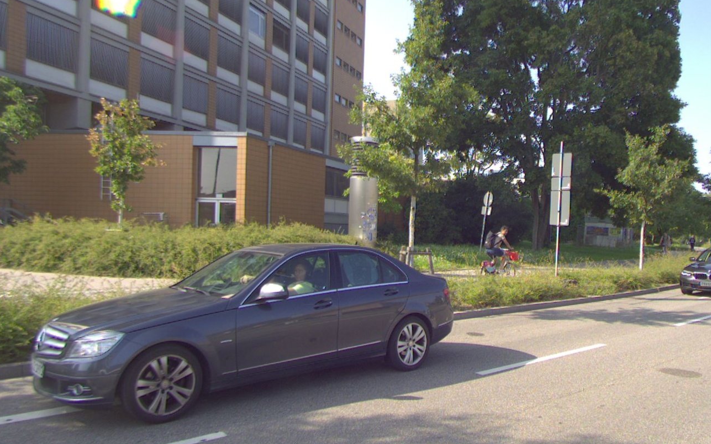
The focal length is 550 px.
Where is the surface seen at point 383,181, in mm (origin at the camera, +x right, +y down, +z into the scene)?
(567, -777, 11024)

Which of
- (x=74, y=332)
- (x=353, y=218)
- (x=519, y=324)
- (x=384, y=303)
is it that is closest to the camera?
(x=74, y=332)

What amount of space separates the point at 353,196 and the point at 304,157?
380 inches

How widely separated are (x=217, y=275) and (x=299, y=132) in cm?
4510

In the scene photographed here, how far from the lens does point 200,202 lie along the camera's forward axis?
24.5 metres

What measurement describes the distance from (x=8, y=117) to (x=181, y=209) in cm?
690

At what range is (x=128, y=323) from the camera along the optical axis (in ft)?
15.0

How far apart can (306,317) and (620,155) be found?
25.2 metres

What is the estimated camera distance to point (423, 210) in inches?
1476

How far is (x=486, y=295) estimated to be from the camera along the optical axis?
11437mm

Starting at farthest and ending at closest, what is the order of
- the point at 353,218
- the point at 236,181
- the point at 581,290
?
1. the point at 236,181
2. the point at 353,218
3. the point at 581,290

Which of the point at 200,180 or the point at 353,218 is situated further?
the point at 200,180

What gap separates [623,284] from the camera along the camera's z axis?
16429 mm

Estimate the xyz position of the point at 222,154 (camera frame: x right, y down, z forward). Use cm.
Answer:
(-604, -295, 2592)

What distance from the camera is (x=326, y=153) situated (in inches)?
2157

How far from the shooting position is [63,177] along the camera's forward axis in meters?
25.9

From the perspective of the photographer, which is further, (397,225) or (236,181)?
(397,225)

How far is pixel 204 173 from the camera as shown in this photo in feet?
81.0

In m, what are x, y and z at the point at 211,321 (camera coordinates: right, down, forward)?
(-1.23, 0.83, 4.83)

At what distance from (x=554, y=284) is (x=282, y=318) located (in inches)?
390

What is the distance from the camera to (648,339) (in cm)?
808

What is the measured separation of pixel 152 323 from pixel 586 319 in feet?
27.5

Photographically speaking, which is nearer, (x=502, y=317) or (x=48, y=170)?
(x=502, y=317)
